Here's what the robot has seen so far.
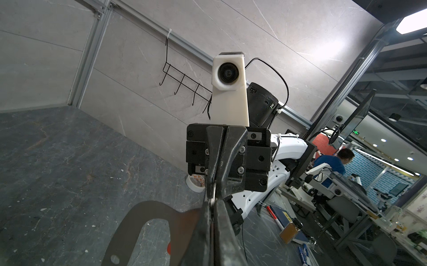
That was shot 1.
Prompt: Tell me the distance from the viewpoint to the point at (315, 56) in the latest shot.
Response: 63.7 centimetres

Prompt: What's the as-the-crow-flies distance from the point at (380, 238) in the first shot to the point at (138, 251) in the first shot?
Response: 306.5 centimetres

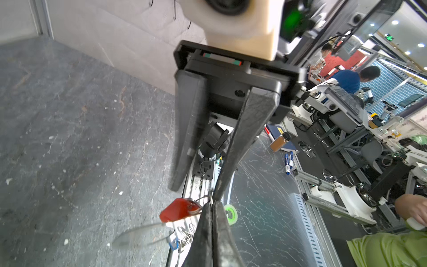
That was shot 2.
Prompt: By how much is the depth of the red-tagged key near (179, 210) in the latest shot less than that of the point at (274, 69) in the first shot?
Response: 54.2 centimetres

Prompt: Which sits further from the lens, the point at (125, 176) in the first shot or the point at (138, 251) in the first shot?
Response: the point at (125, 176) in the first shot

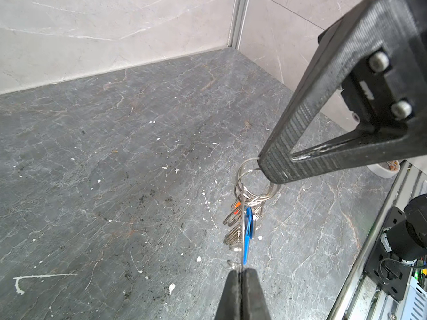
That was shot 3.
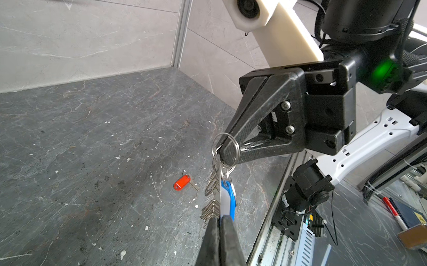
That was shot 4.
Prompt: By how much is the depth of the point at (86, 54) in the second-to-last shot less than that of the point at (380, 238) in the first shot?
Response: 136.8 centimetres

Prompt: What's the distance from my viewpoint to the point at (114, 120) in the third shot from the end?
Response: 49.3 centimetres

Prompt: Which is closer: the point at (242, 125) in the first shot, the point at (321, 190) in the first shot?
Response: the point at (242, 125) in the first shot

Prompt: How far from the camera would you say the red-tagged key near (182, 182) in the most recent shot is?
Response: 44.7 centimetres

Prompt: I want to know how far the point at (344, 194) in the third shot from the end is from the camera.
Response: 73.0 centimetres

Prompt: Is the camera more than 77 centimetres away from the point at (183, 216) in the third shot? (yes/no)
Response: no

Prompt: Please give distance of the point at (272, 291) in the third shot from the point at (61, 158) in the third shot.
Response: 42.8 centimetres

